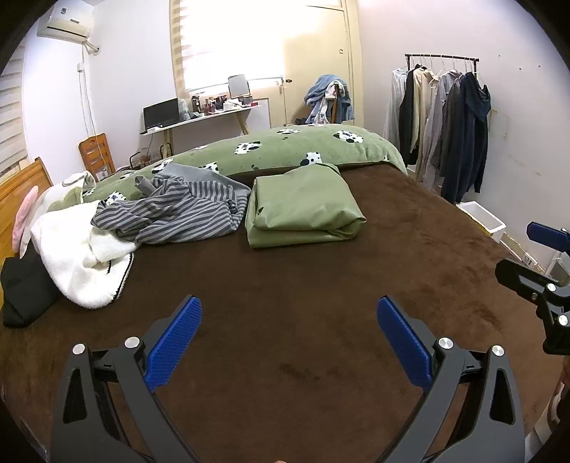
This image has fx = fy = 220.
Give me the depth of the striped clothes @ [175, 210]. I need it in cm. 56.4
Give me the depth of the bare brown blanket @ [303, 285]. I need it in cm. 40.2
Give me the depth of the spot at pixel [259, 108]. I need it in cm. 188.6
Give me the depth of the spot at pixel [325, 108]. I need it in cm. 166.7
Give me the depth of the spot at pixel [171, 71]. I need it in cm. 141.2
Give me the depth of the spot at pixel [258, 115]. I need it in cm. 192.8
